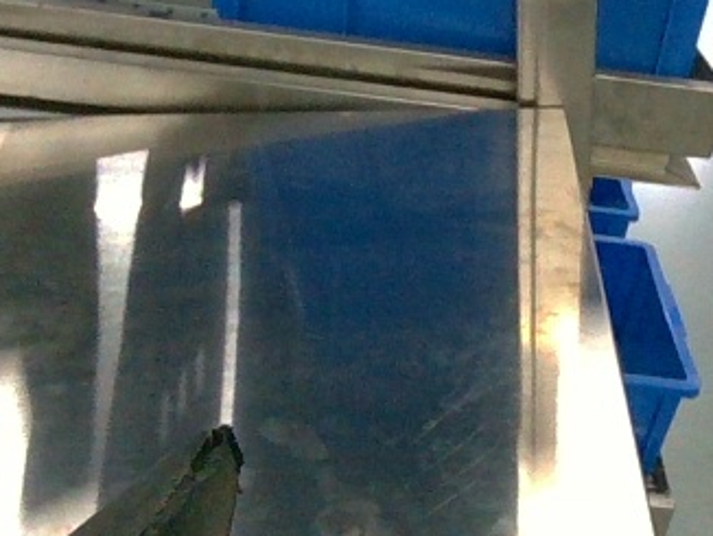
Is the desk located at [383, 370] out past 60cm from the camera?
no
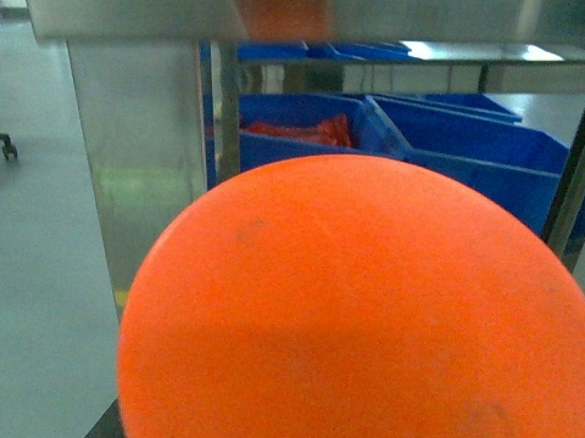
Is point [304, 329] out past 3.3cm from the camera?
yes
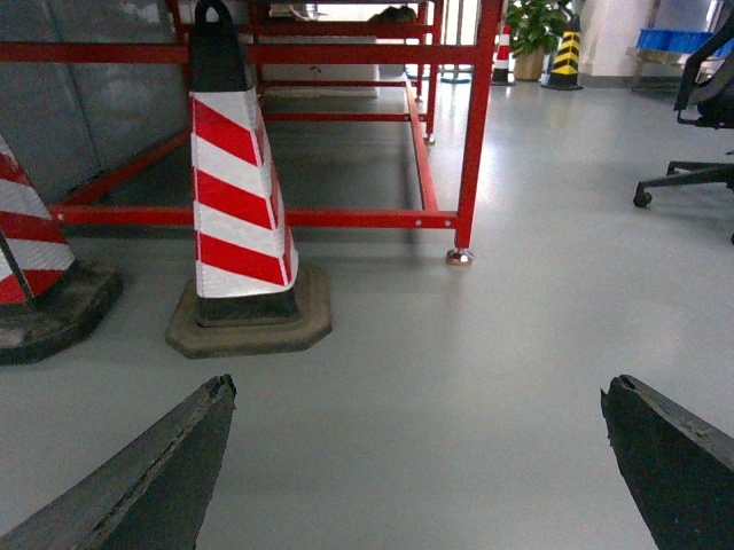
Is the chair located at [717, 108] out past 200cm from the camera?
no
